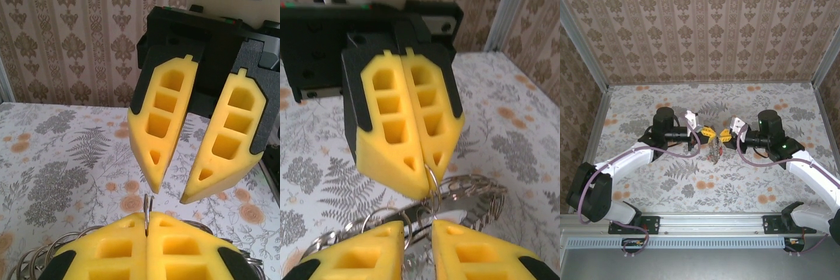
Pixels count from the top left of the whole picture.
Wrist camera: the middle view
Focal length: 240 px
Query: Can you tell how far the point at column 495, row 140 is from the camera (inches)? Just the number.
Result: 19.1
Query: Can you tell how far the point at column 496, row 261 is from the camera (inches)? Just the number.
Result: 2.6
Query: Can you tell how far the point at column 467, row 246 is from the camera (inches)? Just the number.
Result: 2.8
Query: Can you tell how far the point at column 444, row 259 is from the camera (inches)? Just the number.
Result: 2.5
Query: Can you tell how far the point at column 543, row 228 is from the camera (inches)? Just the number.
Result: 14.4
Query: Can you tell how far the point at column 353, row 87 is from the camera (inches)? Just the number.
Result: 3.8
